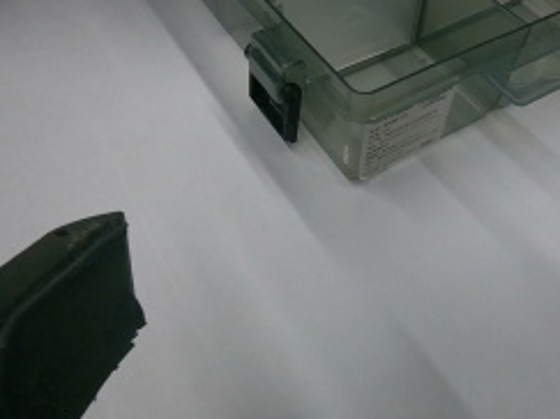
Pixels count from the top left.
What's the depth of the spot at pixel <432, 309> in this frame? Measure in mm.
141 millimeters
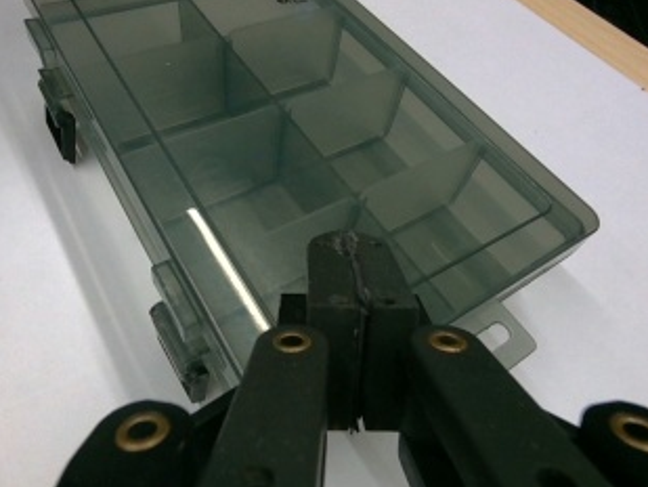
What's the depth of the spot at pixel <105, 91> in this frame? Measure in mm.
157 millimeters
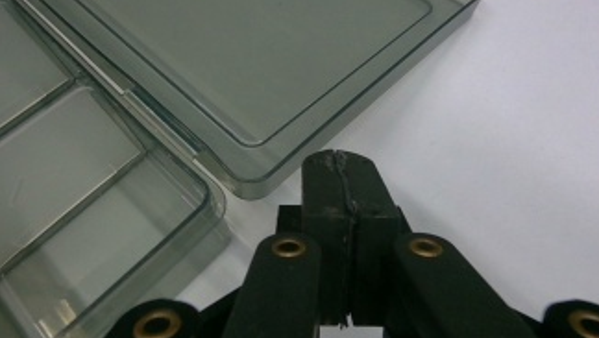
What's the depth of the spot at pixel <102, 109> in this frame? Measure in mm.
117 millimeters
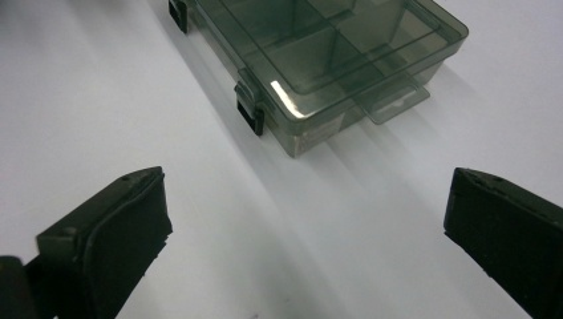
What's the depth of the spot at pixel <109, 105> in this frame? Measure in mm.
205 millimeters
